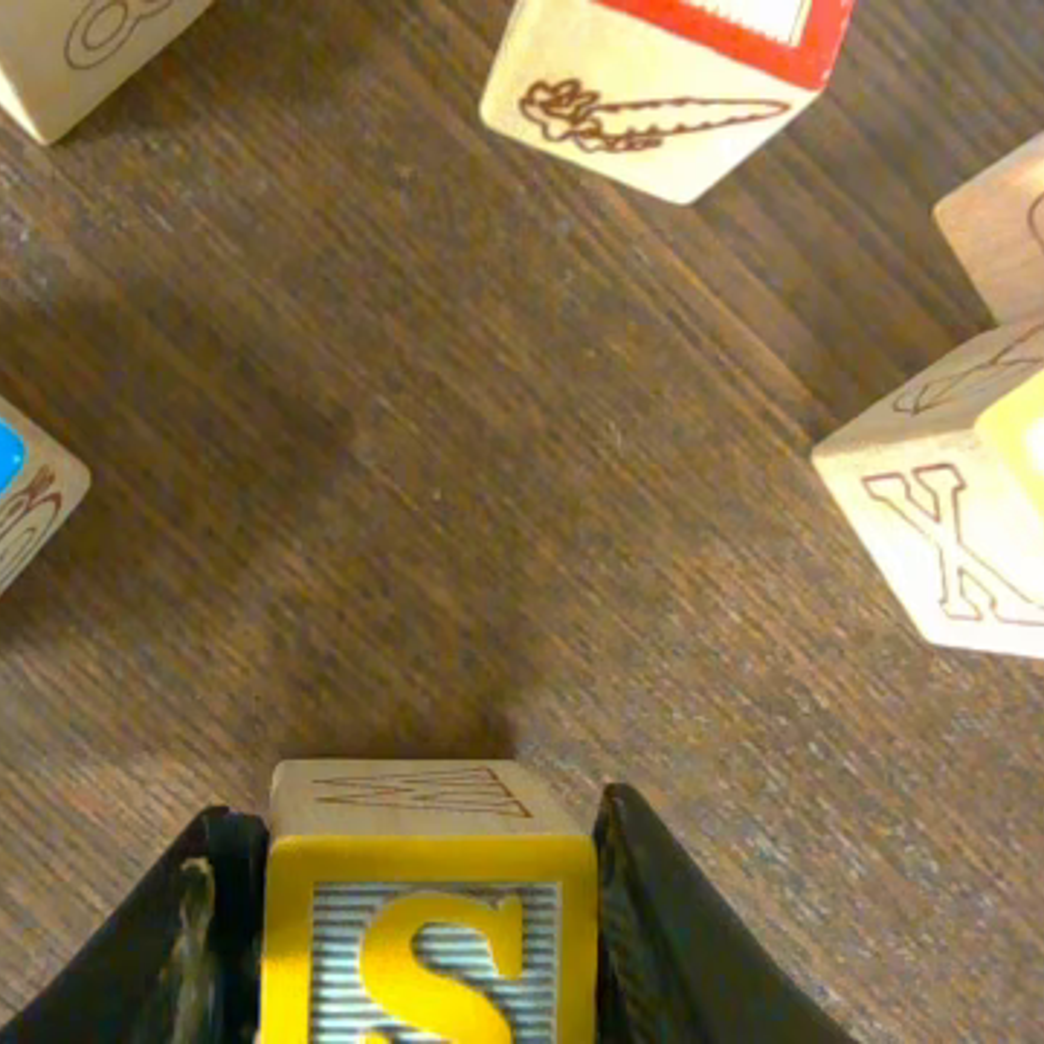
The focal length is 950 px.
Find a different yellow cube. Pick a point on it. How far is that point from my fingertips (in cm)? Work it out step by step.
Where the fingertips would meet: pixel (386, 857), depth ≈ 9.5 cm
Different yellow cube: pixel (430, 868), depth ≈ 7.7 cm
Ahead = object depth - fingertip depth = 7.7 - 9.5 = -1.8 cm
Right of the fingertips ≈ 0.4 cm
Down from the fingertips ≈ -0.6 cm
Distance = √(ahead² + right² + down²) = √((-1.8)² + 0.4² + (-0.6)²) = 1.9 cm
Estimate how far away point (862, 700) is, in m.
0.123
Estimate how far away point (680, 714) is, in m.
0.120
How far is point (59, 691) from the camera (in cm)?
11.1
